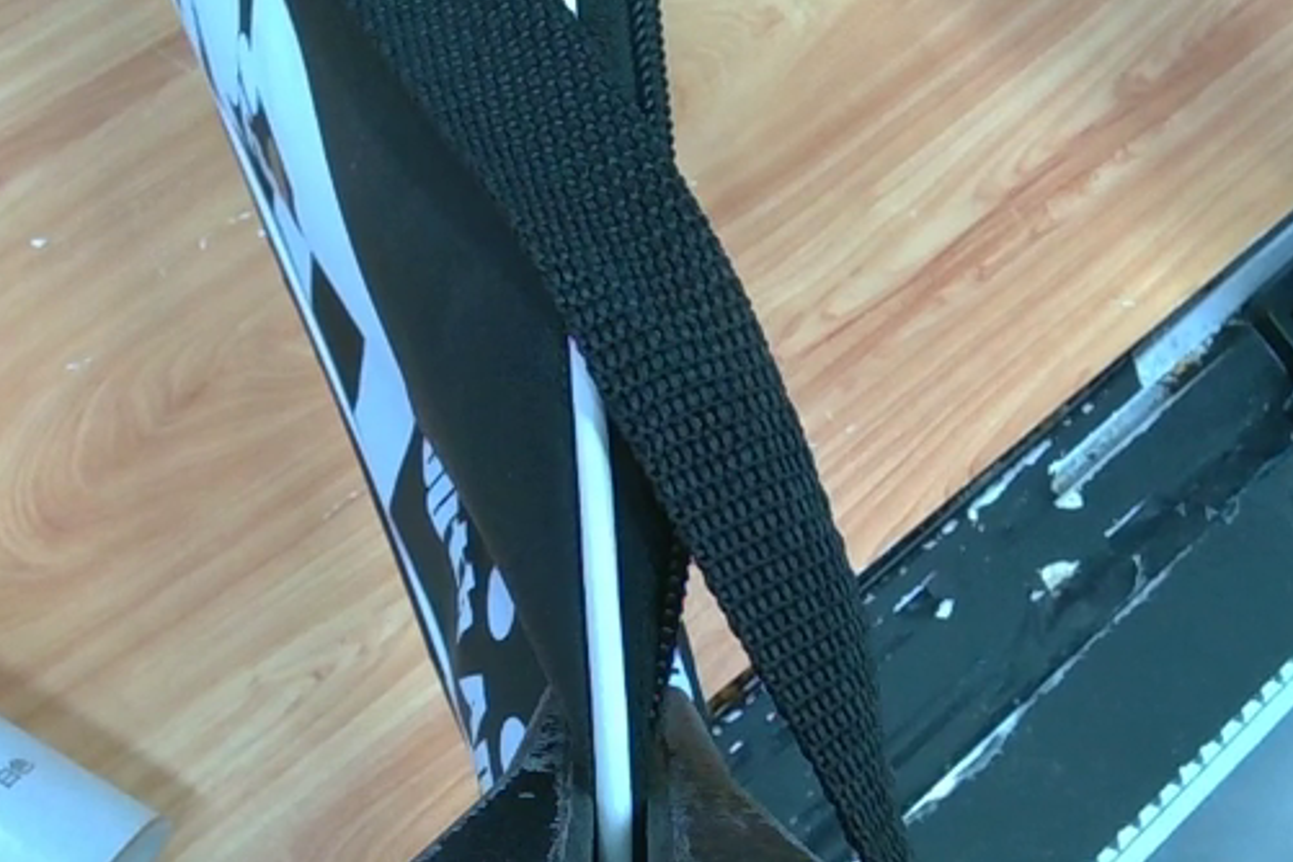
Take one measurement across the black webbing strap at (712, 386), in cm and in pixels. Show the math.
Actual size ≈ 1.6 cm
Opposite edges: (623, 440), (767, 353)
Size in the image = √((767 − 623)² + (440 − 353)²) = 168 px
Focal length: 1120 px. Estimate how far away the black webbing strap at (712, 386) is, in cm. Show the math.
Distance from the camera = focal length × actual size ÷ size in the image = 1120 × 1.6 ÷ 168 = 10.7 cm
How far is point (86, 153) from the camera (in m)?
0.34
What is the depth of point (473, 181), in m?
0.11
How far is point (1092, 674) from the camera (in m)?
0.38
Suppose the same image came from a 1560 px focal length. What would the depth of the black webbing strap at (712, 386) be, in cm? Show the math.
Distance from the camera = focal length × actual size ÷ size in the image = 1560 × 1.6 ÷ 168 = 14.9 cm
